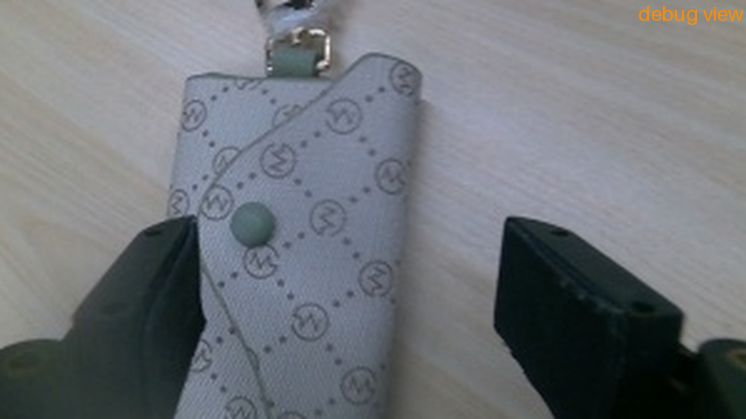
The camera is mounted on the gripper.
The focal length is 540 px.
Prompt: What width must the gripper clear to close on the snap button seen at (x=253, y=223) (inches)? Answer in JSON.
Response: {"value_in": 0.4}

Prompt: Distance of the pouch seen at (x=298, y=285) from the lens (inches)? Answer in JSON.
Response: {"value_in": 4.9}

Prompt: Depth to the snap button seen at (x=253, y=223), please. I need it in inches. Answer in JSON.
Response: {"value_in": 5.0}

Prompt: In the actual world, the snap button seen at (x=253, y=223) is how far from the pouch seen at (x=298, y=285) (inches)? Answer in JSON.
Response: {"value_in": 0.7}

